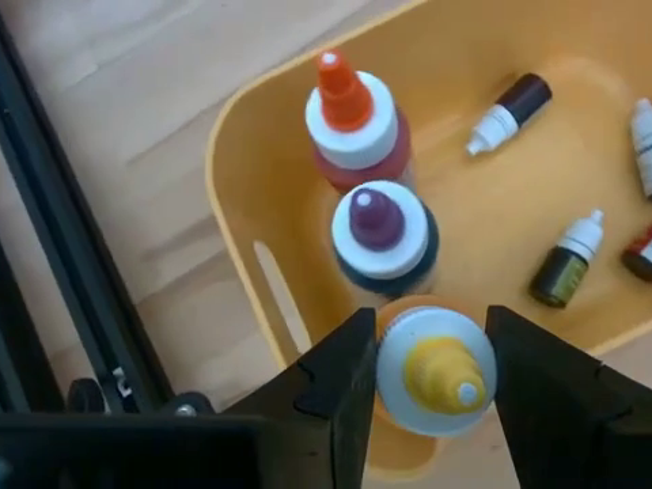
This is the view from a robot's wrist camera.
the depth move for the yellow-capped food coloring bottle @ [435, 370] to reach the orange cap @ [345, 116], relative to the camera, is farther
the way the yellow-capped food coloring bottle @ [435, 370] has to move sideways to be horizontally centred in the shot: left.
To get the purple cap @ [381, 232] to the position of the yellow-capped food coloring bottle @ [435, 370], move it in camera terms 0.4 in to the right, 1.1 in down and 1.3 in back.
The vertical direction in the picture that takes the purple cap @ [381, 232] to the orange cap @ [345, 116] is up.
